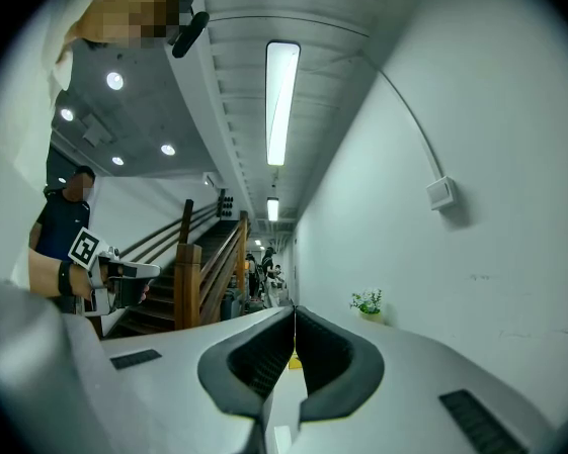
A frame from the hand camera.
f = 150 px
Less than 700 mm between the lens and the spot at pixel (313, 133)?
No

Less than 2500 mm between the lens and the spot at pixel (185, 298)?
Yes

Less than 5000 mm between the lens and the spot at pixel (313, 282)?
Yes

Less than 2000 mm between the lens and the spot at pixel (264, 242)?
No

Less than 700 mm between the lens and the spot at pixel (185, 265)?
No

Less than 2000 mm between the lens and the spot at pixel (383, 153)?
Yes

